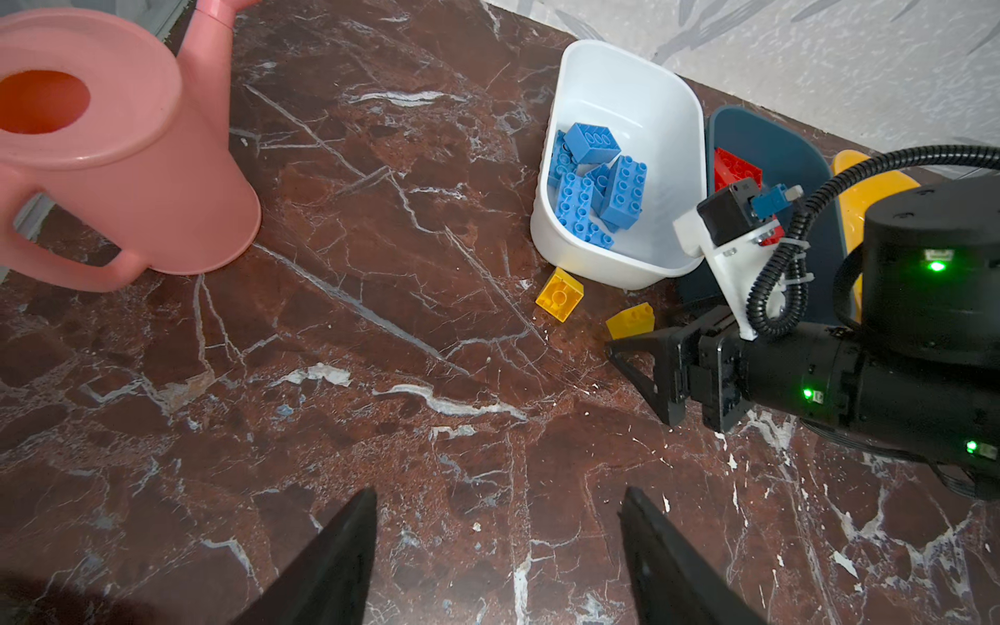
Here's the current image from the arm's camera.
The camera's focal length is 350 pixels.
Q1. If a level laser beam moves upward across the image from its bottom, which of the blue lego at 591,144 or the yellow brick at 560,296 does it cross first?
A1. The yellow brick

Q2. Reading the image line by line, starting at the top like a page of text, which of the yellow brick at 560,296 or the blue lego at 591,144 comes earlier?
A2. The blue lego

